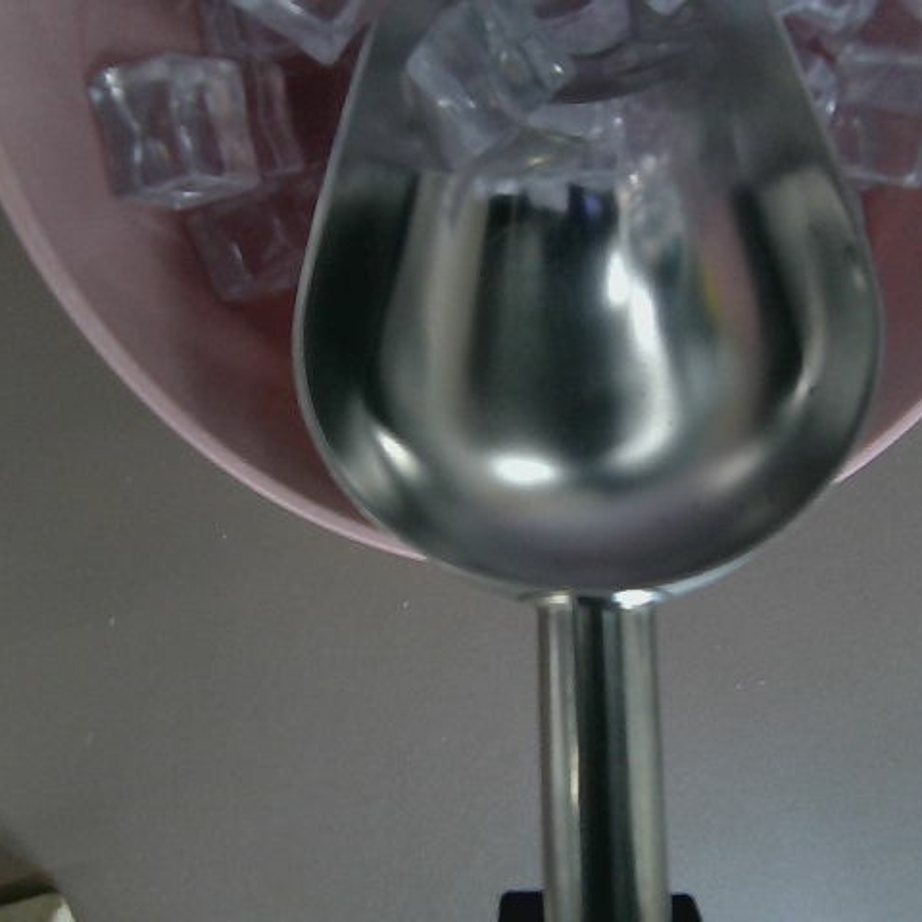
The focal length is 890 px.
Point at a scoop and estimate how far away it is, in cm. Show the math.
Pixel: (584, 375)
Opposite edges: (327, 461), (840, 461)
Apparent span = 840 - 327 = 513 px
Actual span ≈ 8.0 cm
Depth = focal length * actual span / apparent span = 890 * 8.0 / 513 = 13.9 cm
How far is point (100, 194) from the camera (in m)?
0.169
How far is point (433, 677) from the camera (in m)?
0.277
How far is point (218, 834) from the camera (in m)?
0.279
